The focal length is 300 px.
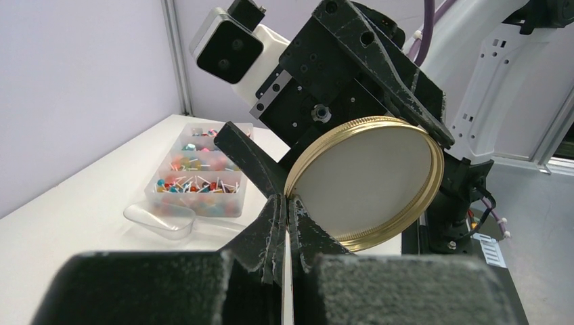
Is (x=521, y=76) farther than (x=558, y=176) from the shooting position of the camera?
No

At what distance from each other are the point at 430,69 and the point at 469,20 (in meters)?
0.07

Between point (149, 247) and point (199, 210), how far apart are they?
0.10m

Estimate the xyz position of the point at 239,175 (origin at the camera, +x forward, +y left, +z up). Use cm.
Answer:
(58.4, 10.2, -2.0)

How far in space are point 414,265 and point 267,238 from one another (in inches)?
2.35

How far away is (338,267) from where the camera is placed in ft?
0.11

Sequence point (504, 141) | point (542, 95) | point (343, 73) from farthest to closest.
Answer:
1. point (504, 141)
2. point (542, 95)
3. point (343, 73)

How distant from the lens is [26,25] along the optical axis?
0.50 metres

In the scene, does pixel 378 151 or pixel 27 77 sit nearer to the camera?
pixel 378 151

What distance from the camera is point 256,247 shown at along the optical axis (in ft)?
0.26

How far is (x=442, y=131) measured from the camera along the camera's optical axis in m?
0.14

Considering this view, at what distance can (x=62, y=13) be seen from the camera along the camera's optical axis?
0.55 metres

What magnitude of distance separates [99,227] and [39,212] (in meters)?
0.13

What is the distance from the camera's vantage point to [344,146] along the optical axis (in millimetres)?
144

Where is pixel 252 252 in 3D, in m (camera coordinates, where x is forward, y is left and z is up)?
(0.075, 0.010, -0.022)

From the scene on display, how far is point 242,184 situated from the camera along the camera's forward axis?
570 millimetres

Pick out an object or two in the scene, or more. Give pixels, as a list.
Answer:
- clear plastic scoop (159, 220)

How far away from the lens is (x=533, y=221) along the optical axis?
1.842 ft
